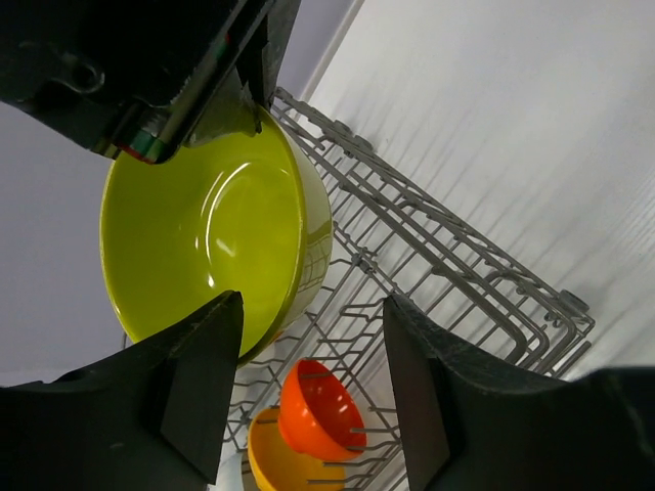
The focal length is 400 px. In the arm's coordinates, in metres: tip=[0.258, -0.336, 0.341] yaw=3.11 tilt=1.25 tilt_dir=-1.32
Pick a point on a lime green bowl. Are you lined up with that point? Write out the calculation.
Lime green bowl: at (232, 215)
Spot straight below the gripper: (314, 294)
Error right in the picture ≈ -0.055 m
Error up in the picture ≈ 0.045 m
Picture right, in the arm's axes = (cos(yaw), sin(yaw)) = (cos(3.11), sin(3.11)) = (-1.000, 0.032)
Picture up, in the arm's axes = (-sin(yaw), cos(yaw)) = (-0.032, -1.000)
Move = error right * picture right + error up * picture up = -0.055 * (-1.000, 0.032) + 0.045 * (-0.032, -1.000) = (0.054, -0.047) m
Target = tip + move = (0.258, -0.336) + (0.054, -0.047) = (0.312, -0.383) m
Length of the move = sqrt(0.054^2 + (-0.047)^2) = 0.072 m
Lined up (within 0.02 m)? 0.072 >= 0.02, so no
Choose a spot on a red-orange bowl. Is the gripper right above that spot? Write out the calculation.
Red-orange bowl: at (329, 435)
Spot straight below the gripper: (314, 294)
Error right in the picture ≈ -0.167 m, ignoring height (the point only appears right of the landing spot because of the viewpoint)
Error up in the picture ≈ -0.094 m
Picture right, in the arm's axes = (cos(yaw), sin(yaw)) = (cos(3.11), sin(3.11)) = (-1.000, 0.032)
Picture up, in the arm's axes = (-sin(yaw), cos(yaw)) = (-0.032, -1.000)
Move = error right * picture right + error up * picture up = -0.167 * (-1.000, 0.032) + (-0.094) * (-0.032, -1.000) = (0.170, 0.089) m
Target = tip + move = (0.258, -0.336) + (0.170, 0.089) = (0.428, -0.247) m
Length of the move = sqrt(0.170^2 + 0.089^2) = 0.192 m
Lined up (within 0.02 m)? 0.192 >= 0.02, so no
